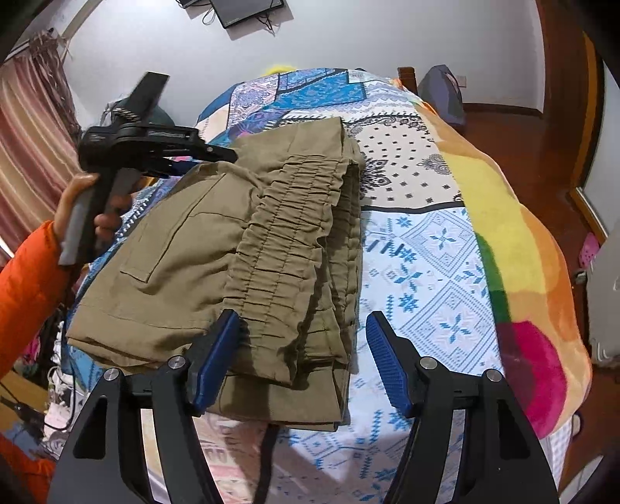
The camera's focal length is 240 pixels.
- What's the range from the camera to the spot at pixel x=377, y=252? (in inches) Round it.
- 7 inches
- Along the viewing direction, how far away is the bed at pixel x=446, y=271? (in inches) Round it.
- 6 inches
- Give the 3D distance separating the gathered elastic waistband at pixel x=295, y=237 and the olive pants at pixel x=217, y=248. (in inches) Round it.
- 2 inches
- the gathered elastic waistband at pixel x=295, y=237 vs the spot at pixel x=404, y=218, which is further away
- The spot at pixel x=404, y=218
